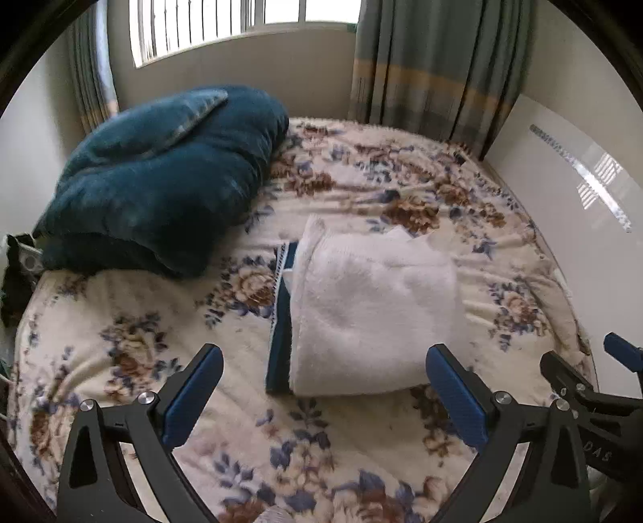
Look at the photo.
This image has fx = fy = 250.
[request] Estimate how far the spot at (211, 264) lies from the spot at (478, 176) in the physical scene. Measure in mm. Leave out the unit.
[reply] 957
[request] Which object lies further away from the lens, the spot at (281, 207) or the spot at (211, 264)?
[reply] spot at (281, 207)
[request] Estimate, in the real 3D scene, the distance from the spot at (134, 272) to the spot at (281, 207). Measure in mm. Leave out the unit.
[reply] 373
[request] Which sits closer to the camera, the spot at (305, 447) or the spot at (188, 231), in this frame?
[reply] spot at (305, 447)
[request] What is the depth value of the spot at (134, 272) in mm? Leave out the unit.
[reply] 401
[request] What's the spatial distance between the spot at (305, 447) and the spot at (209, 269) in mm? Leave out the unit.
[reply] 348
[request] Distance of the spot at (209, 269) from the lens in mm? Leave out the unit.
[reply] 429
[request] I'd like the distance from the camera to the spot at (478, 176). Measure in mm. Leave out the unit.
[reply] 776
